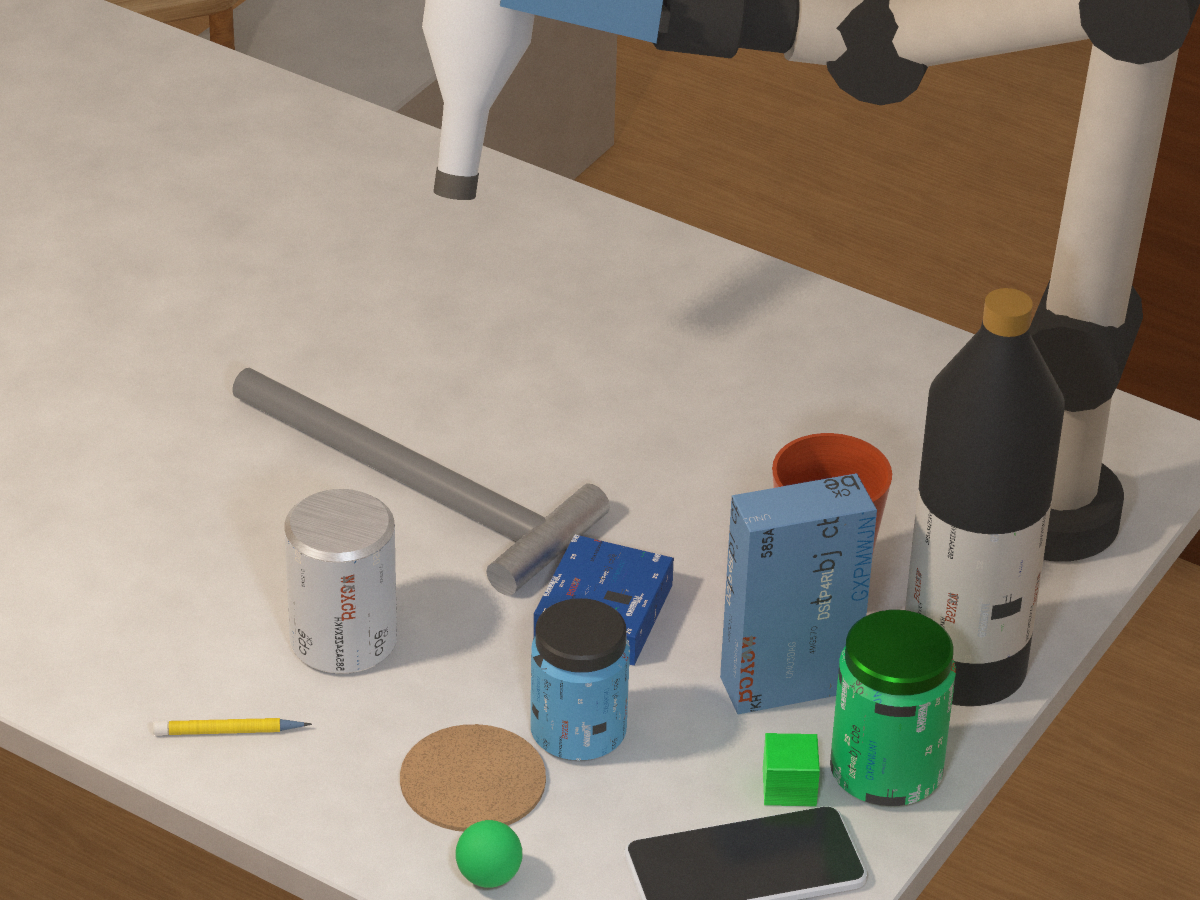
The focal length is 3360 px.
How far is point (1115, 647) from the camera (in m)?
3.697
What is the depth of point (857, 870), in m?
2.155
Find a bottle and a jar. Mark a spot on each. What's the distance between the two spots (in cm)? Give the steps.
Bottle: pixel (987, 499), depth ≈ 216.9 cm
Jar: pixel (893, 708), depth ≈ 214.7 cm
Difference in the image plane ≈ 14.7 cm
Depth difference = 216.9 - 214.7 = 2.2 cm
Total distance = sqrt(difference in the image plane^2 + depth difference^2) = sqrt(14.7^2 + 2.2^2) = 14.9 cm
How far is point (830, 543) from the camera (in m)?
2.197
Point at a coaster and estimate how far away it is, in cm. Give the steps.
Position in the image: (472, 776)
Edge pixels: (401, 786), (544, 767)
Span in the image = sqrt((544 - 401)^2 + (786 - 767)^2) = 144 px
Actual span ≈ 9.5 cm
Depth = focal length * actual span / span in the image = 3360 * 9.5 / 144 = 221.7 cm
